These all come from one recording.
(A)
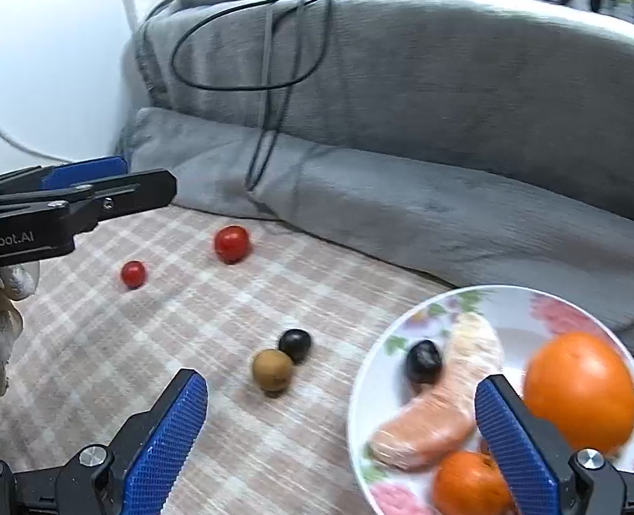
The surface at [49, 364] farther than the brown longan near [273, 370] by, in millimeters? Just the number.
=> 49
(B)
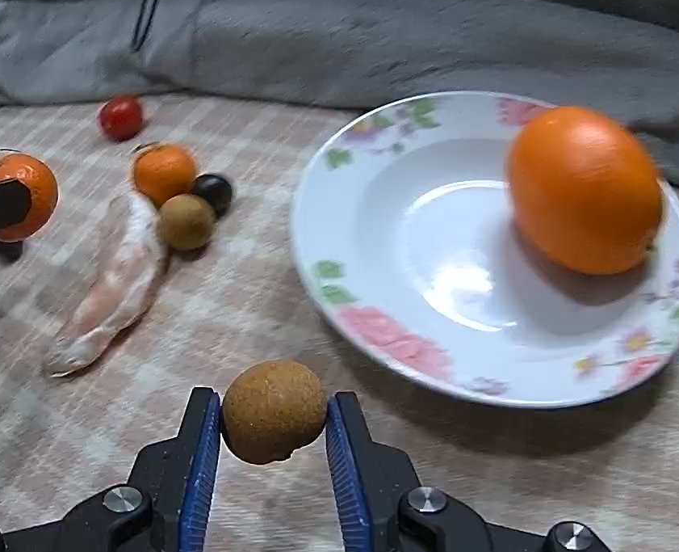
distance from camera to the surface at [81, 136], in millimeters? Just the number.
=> 330
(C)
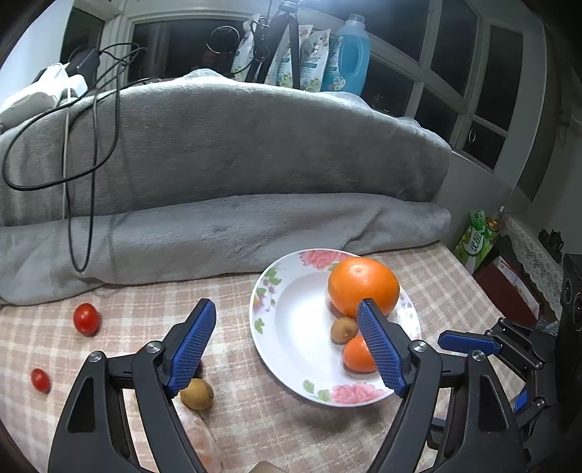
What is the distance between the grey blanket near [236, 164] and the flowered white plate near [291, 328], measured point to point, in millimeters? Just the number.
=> 180
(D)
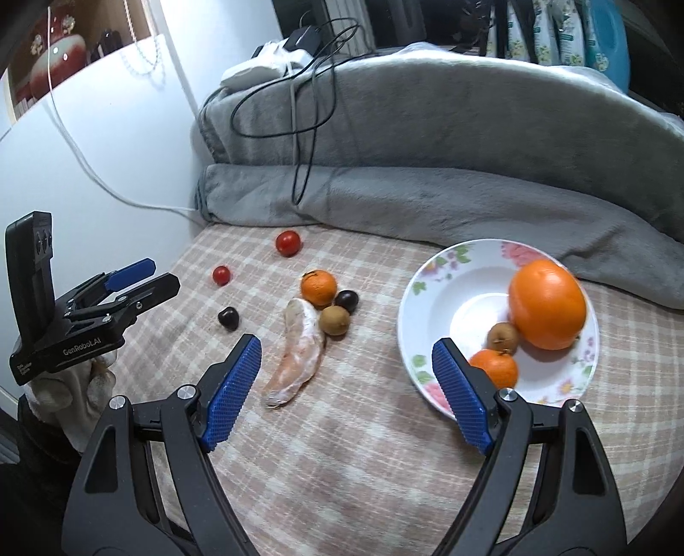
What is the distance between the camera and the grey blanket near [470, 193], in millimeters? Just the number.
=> 245
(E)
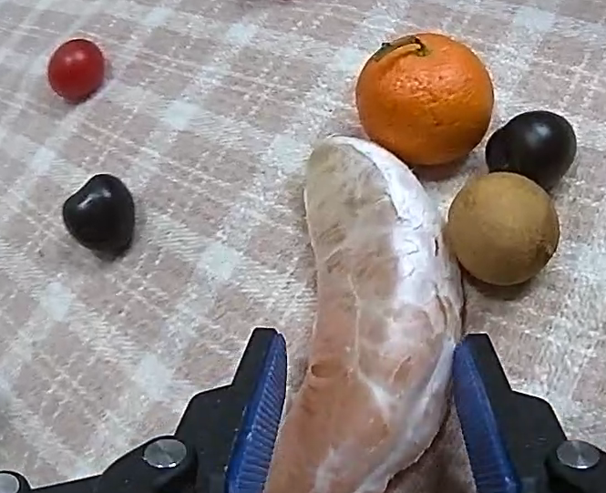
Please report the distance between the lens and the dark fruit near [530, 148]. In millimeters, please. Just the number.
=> 128
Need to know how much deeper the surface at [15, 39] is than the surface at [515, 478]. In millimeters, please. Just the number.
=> 189
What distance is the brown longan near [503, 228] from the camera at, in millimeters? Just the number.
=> 117
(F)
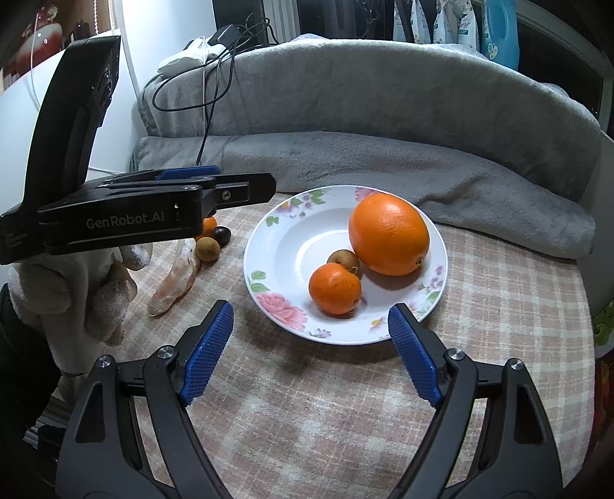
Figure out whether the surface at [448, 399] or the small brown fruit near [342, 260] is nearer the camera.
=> surface at [448, 399]
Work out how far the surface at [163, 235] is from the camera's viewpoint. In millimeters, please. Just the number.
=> 85
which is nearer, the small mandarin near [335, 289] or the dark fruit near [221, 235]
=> small mandarin
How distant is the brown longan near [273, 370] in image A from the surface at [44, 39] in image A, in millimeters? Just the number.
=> 440
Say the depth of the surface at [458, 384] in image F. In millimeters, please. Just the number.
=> 54
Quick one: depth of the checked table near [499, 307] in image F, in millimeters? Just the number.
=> 169
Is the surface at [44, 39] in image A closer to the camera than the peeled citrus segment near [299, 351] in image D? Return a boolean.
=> False
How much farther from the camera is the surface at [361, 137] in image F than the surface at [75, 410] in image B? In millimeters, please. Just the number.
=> 79
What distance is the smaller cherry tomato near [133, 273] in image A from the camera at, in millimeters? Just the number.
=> 333
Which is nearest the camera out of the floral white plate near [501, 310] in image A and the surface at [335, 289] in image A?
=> floral white plate near [501, 310] in image A
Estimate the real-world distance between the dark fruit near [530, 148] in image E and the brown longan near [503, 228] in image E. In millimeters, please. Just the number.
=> 26
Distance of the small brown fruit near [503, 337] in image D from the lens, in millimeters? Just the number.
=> 170
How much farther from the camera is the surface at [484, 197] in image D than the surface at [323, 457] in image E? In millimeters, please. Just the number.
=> 129
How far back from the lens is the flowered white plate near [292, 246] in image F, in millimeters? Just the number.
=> 237
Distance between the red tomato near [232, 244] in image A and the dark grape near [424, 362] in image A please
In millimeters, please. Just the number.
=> 199
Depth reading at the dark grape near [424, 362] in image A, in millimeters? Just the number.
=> 203
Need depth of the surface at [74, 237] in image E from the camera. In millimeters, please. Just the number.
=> 174
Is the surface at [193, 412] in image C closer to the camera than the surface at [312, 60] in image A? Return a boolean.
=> True
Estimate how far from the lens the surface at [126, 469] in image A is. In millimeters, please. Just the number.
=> 68
